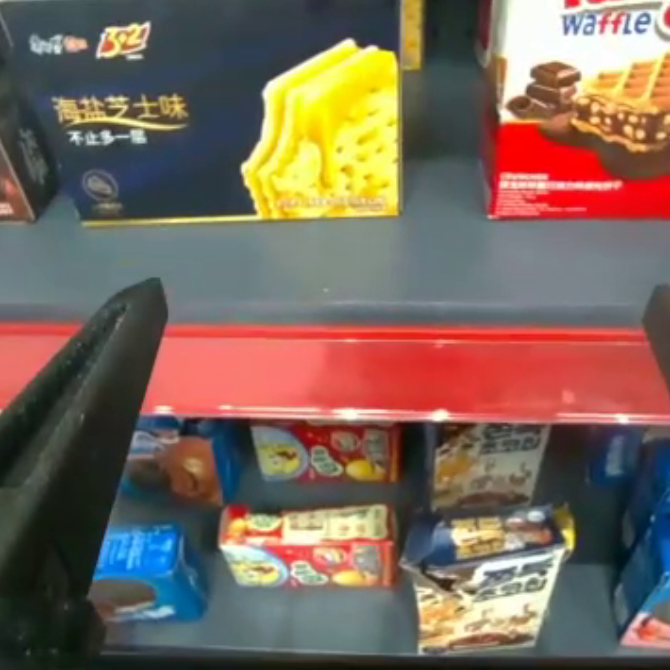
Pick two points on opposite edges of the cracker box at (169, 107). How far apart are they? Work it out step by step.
Physical span ≈ 15.6 cm
Edges: (34, 107), (399, 107)
Apparent span = 399 - 34 = 365 px
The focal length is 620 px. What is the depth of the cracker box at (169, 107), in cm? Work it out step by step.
Depth = focal length · physical span / apparent span = 620 · 15.6 / 365 = 26.5 cm
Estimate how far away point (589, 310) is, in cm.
25.1
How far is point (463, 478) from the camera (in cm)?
54.4
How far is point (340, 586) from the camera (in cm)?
58.5
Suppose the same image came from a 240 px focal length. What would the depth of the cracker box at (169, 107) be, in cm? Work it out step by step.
Depth = focal length · physical span / apparent span = 240 · 15.6 / 365 = 10.3 cm
